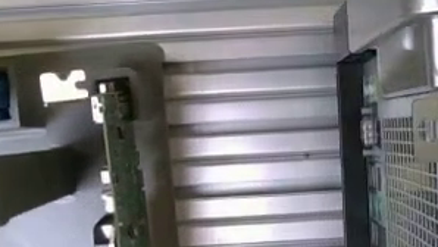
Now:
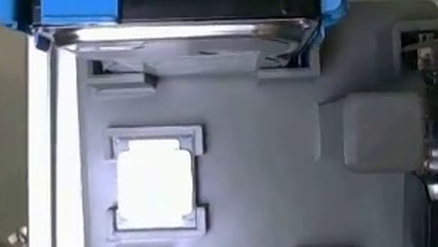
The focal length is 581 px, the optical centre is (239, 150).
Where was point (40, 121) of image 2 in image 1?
out of view
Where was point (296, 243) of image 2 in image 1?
out of view
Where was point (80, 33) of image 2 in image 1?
out of view
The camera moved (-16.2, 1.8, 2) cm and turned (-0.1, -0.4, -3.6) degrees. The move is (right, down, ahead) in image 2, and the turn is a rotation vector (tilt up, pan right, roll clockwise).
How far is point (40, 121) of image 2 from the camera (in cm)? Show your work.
Match in image 1: out of view, so can't triangulate
Depth by eye ~ 35.2 cm
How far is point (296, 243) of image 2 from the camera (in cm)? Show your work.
Match in image 1: out of view, so can't triangulate
Depth by eye ~ 34.4 cm
